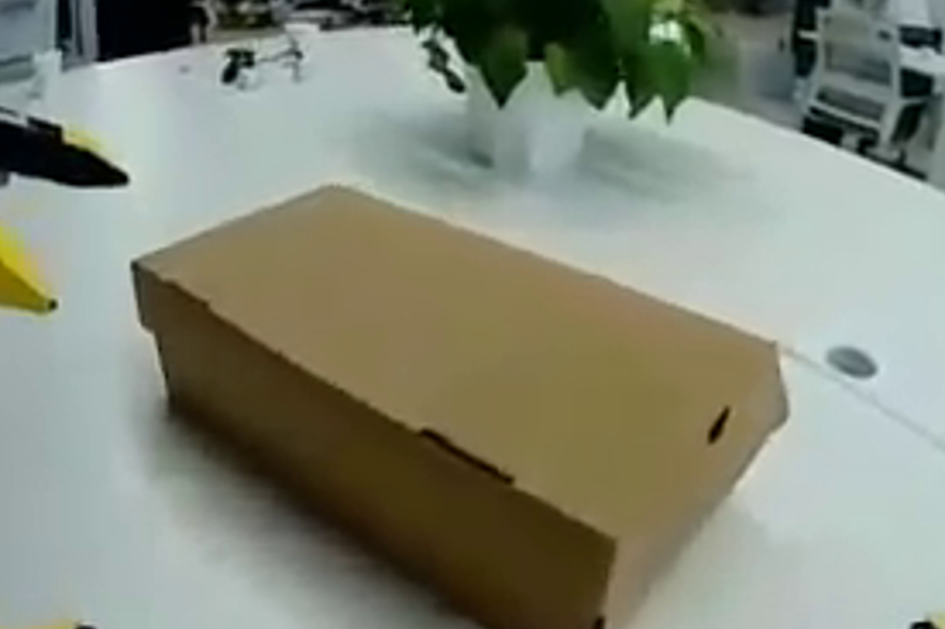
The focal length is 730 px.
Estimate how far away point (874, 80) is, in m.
2.94
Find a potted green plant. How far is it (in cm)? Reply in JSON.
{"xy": [561, 18], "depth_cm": 67.6}
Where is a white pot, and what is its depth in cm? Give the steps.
Pixel: (524, 139)
Edge pixels: (469, 120), (589, 120)
Span in pixels = 589 - 469 = 120 px
Real span ≈ 13.6 cm
Depth = focal length · real span / span in pixels = 730 · 13.6 / 120 = 82.7 cm
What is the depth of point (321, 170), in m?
0.77
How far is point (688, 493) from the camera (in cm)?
25.0
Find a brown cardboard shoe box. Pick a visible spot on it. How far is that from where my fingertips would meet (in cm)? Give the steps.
Where the fingertips would meet: pixel (560, 613), depth ≈ 12.8 cm
Brown cardboard shoe box: pixel (517, 424), depth ≈ 26.0 cm
Ahead = object depth - fingertip depth = 26.0 - 12.8 = 13.2 cm
Right of the fingertips ≈ -0.5 cm
Down from the fingertips ≈ -1.7 cm
Distance = √(ahead² + right² + down²) = √(13.2² + (-0.5)² + (-1.7)²) = 13.3 cm
